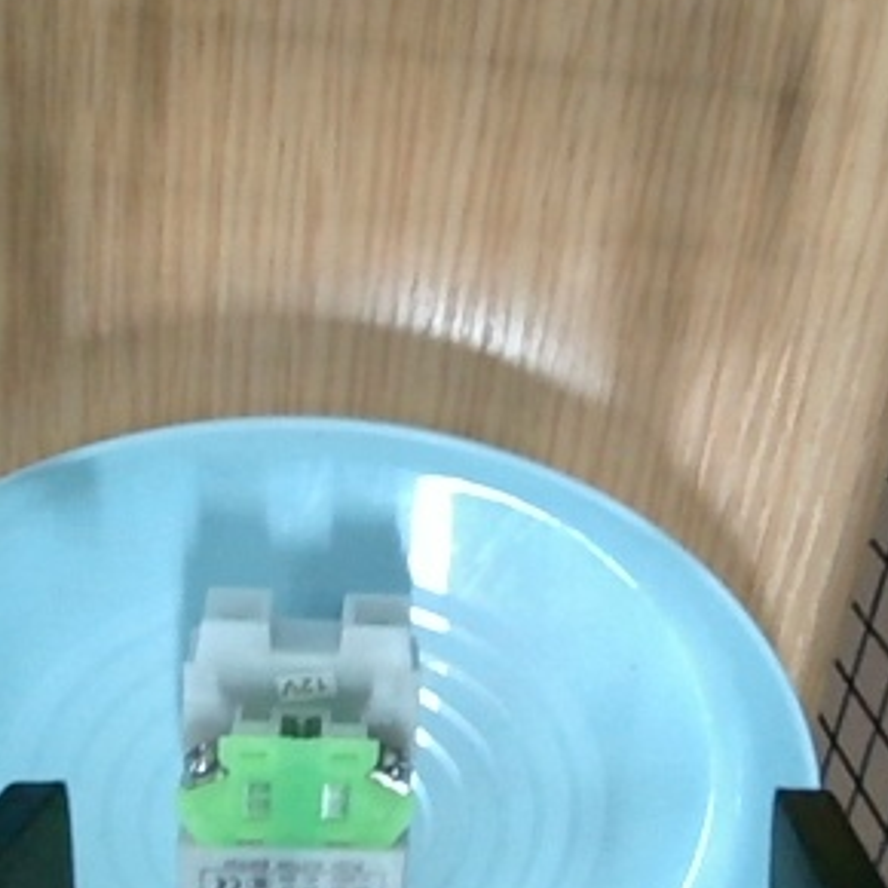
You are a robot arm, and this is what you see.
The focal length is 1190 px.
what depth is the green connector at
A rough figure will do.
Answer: 18 centimetres
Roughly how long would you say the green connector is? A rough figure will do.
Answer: 4 centimetres
